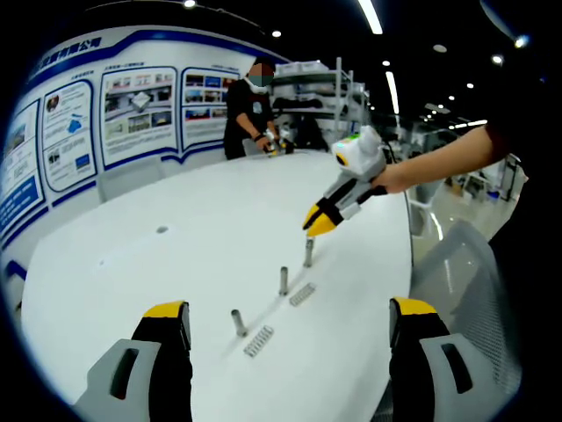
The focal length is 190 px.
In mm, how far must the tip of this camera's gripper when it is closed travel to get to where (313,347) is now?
158

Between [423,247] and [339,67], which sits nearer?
[423,247]

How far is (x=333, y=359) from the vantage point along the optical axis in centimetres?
19.0

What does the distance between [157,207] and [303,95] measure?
8.155ft

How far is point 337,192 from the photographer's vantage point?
12.76 inches

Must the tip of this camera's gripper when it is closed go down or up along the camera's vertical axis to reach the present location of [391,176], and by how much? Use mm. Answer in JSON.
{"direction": "up", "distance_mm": 124}

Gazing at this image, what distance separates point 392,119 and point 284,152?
4252mm

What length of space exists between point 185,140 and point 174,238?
2.066 metres

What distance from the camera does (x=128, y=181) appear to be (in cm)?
72.7

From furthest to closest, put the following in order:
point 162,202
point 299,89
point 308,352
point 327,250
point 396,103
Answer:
1. point 396,103
2. point 299,89
3. point 162,202
4. point 327,250
5. point 308,352

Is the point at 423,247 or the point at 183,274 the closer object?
the point at 183,274

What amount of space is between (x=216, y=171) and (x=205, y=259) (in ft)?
2.501

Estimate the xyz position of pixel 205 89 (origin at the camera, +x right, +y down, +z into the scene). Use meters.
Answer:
(-1.048, -1.649, 1.859)

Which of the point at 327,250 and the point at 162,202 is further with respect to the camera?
the point at 162,202

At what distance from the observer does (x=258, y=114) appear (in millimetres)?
1359

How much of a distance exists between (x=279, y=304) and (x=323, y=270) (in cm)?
11.7

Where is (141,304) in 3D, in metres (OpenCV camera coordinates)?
(-0.258, 0.159, 0.230)

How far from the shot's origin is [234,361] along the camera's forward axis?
0.183m

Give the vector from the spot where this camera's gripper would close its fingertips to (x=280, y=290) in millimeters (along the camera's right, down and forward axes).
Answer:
(-13, 66, 176)

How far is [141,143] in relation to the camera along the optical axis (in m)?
1.473

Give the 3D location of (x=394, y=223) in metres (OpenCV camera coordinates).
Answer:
(0.341, 0.025, 0.516)

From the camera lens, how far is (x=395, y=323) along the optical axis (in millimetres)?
74

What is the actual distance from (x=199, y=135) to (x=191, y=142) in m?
0.150

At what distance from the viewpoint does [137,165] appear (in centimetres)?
75.9

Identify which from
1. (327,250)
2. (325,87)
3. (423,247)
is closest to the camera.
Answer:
(327,250)

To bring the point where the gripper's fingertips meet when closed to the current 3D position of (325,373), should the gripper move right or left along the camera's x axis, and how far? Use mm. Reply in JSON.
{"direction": "right", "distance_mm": 47}

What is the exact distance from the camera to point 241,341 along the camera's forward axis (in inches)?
8.37
